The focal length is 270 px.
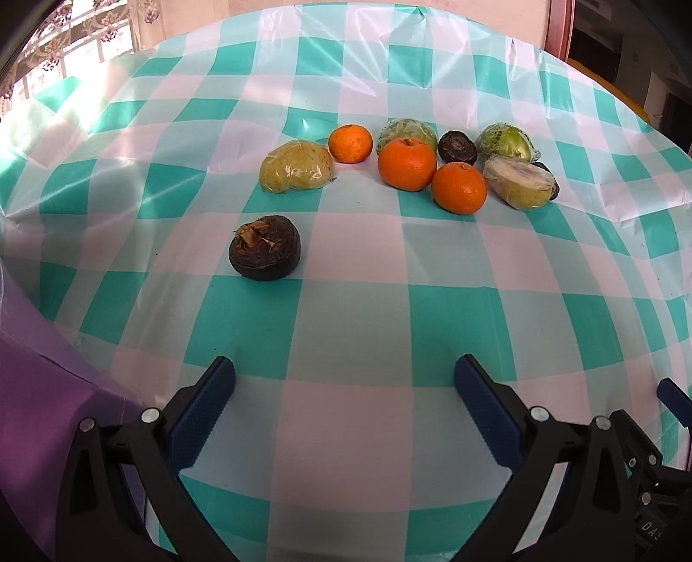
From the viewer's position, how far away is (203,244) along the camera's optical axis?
163mm

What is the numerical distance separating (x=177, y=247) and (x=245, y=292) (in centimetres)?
7.5

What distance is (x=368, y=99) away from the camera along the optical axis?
0.855 ft

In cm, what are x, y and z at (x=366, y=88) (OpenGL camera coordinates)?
(2.6, 23.5, -25.8)

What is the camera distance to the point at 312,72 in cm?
24.5

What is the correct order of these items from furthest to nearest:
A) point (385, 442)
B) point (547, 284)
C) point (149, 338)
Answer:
point (547, 284) → point (149, 338) → point (385, 442)

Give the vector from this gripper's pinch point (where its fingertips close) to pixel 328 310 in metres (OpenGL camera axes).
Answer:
(-0.008, 0.021, -0.004)

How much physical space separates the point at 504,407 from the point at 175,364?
0.148 metres

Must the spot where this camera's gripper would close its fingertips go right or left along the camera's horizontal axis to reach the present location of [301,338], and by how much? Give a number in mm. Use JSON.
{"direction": "left", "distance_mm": 21}

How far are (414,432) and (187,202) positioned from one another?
9.13 inches

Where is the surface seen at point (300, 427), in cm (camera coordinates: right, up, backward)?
(-1.9, -6.1, -10.1)

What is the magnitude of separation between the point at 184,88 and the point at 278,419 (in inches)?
13.55

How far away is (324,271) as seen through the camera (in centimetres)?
14.8

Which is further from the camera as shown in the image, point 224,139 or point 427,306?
point 224,139

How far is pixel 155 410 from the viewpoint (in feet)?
0.206

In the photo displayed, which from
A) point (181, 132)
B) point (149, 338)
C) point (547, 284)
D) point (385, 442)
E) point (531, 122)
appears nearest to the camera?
point (385, 442)

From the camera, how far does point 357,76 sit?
250 mm

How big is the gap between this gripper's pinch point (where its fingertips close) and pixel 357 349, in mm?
11

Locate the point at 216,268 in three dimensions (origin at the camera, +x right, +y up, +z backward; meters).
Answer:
(-0.079, 0.010, -0.151)

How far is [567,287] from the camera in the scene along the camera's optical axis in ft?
0.461

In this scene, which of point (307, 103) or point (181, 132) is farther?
point (307, 103)

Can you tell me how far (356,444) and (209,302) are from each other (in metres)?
0.106

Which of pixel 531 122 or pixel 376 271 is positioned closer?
pixel 376 271

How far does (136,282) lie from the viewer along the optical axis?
0.145 metres

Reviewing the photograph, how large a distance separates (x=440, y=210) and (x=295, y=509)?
199 millimetres

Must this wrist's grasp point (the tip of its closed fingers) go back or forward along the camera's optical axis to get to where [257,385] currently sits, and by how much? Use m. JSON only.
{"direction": "back", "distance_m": 0.019}

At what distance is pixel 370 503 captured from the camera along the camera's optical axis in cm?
8.1
